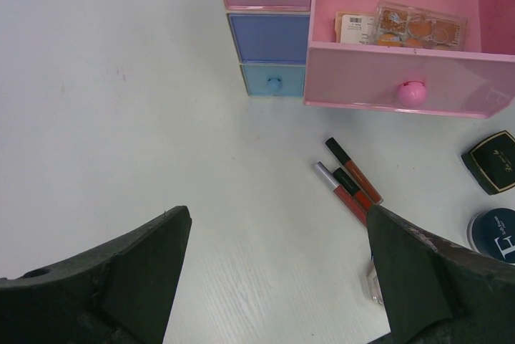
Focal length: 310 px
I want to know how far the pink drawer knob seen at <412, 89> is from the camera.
0.208 metres.
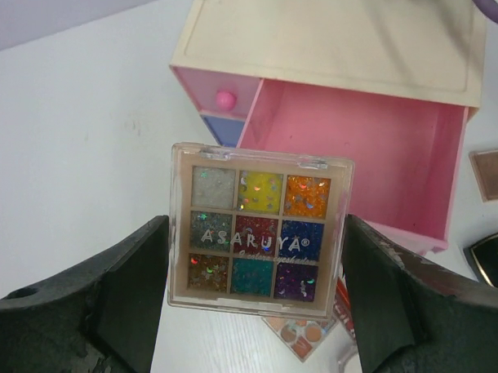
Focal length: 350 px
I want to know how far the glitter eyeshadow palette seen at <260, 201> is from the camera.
0.136 metres.
